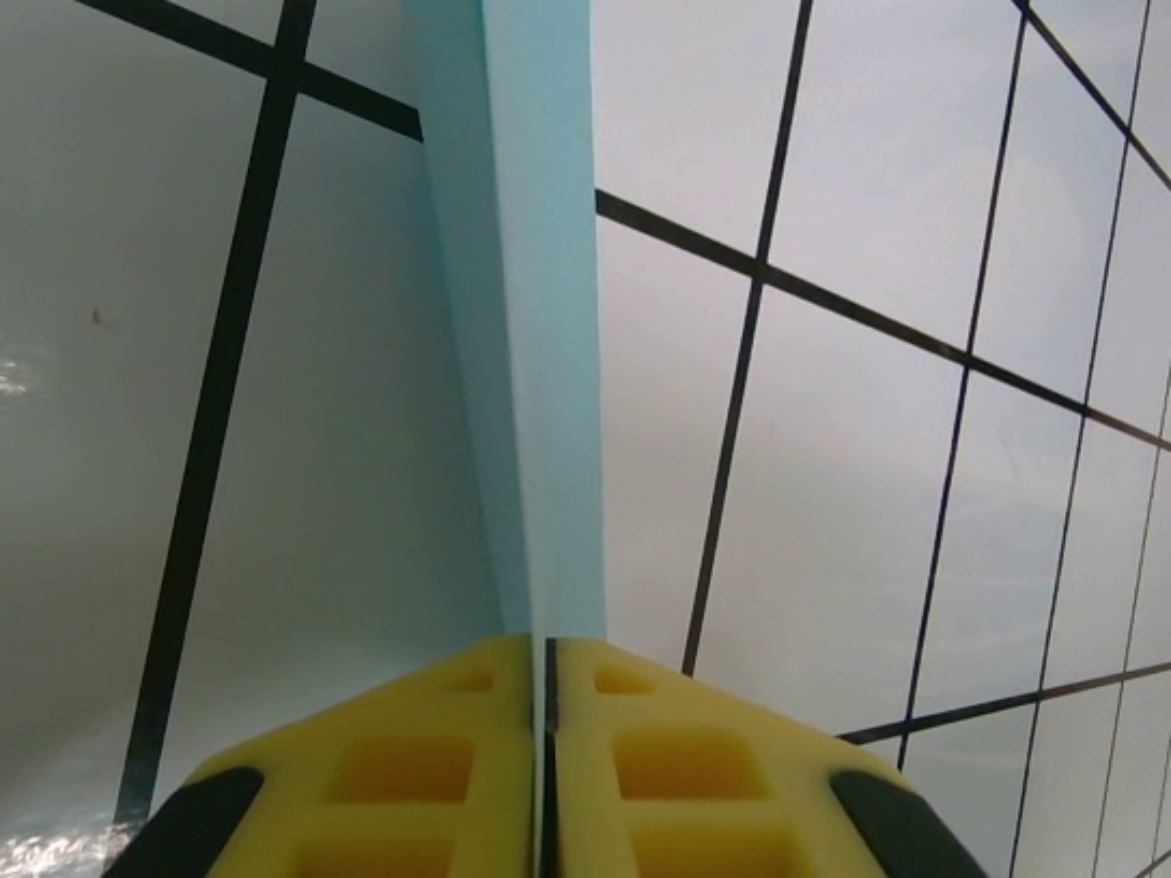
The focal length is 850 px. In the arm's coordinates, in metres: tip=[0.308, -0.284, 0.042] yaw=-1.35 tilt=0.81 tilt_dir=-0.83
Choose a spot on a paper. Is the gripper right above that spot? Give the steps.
Paper: pixel (521, 276)
Where the gripper would land: (386, 595)
Offset right in the image ≈ 0.023 m
Offset up in the image ≈ 0.044 m
Image right, in the arm's axes = (cos(yaw), sin(yaw)) = (cos(-1.35), sin(-1.35)) = (0.219, -0.976)
Image up, in the arm's axes = (-sin(yaw), cos(yaw)) = (0.976, 0.219)
Move = offset right * image right + offset up * image up = 0.023 * (0.219, -0.976) + 0.044 * (0.976, 0.219) = (0.048, -0.013) m
New position = tip + move = (0.308, -0.284) + (0.048, -0.013) = (0.356, -0.297) m
Length of the move = sqrt(0.048^2 + (-0.013)^2) = 0.050 m
Lined up (within 0.02 m)? 0.050 >= 0.02, so no
